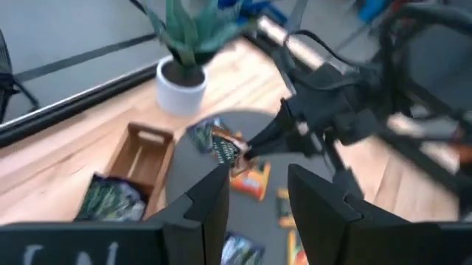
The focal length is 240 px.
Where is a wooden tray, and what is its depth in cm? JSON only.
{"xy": [141, 157], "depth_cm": 39.0}
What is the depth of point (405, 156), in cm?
62.6
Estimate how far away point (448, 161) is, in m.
0.675
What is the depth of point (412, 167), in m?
0.617
